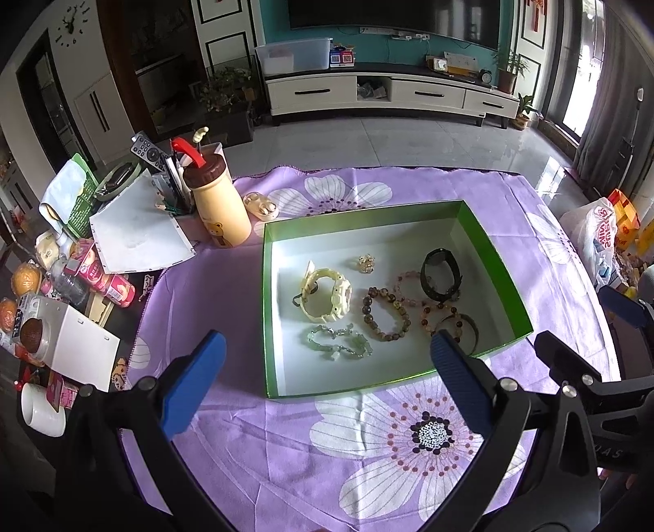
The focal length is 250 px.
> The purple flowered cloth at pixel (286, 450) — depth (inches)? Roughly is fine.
8 inches or so.
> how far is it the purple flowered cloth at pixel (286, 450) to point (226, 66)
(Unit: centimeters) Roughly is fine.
Estimated: 216 centimeters.
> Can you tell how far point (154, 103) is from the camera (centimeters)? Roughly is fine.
I'd say 197 centimeters.
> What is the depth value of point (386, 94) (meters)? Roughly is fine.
Approximately 1.49 meters.
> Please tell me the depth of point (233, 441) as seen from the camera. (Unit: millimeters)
That's 211 millimeters.
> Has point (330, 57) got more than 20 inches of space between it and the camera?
yes
